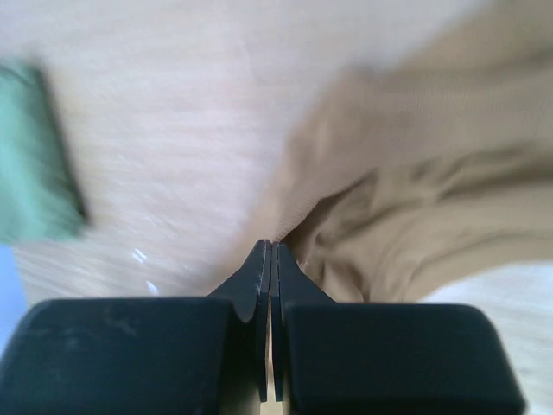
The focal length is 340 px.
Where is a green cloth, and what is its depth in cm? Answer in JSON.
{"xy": [41, 205], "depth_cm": 38.6}
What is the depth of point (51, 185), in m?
0.39
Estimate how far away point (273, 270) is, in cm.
10.6
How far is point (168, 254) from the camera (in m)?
0.36
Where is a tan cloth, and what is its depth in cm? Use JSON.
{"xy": [411, 186], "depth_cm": 19.7}
